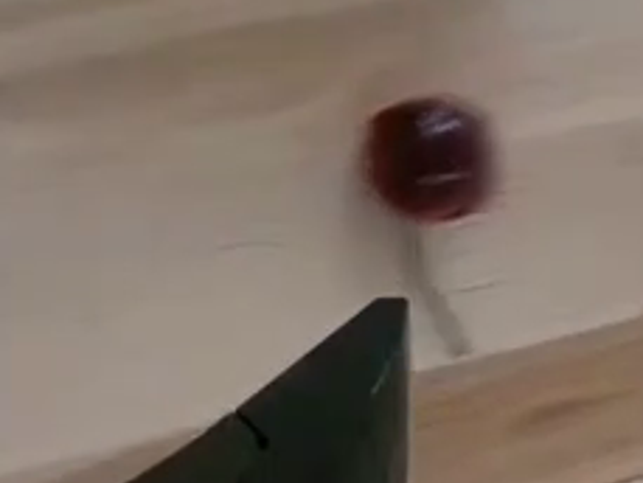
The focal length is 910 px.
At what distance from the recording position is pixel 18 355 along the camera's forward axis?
0.159 m

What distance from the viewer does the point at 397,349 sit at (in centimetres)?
9.1

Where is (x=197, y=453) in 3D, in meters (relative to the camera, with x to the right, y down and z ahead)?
(-0.009, 0.016, 0.071)

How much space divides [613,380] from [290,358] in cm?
6.8

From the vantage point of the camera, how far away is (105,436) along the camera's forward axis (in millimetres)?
169

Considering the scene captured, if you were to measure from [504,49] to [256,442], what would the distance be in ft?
0.314

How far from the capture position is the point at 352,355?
0.291 ft

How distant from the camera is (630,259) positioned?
17.1cm

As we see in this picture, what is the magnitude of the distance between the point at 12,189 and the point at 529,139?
0.273ft

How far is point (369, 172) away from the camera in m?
0.151

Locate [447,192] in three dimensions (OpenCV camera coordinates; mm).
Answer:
(20, -8, 142)

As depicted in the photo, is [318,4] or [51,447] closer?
[318,4]

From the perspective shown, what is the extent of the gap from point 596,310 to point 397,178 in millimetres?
57

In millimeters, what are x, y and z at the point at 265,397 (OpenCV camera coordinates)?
(-4, 13, 80)

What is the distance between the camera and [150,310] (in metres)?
0.159

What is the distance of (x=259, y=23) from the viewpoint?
139 mm

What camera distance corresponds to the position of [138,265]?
15.5 centimetres

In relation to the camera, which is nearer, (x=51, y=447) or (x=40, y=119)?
(x=40, y=119)

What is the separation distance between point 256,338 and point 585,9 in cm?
8.0

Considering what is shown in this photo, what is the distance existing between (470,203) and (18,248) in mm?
71
